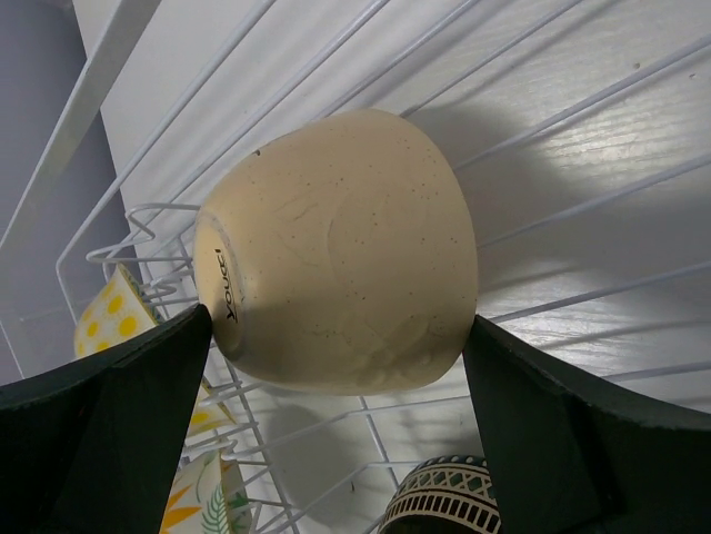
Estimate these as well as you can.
Of pixel 559,129 and pixel 477,384, the more distant from the viewpoint is pixel 559,129.
The distance from the camera to pixel 104,108 comes out to 14 inches.
The z-distance from the camera to pixel 636,303 is 6 inches.
In this image, the depth of pixel 123,362 is roughly 4 inches.
The distance between the lens and pixel 646,278 is 6 inches.
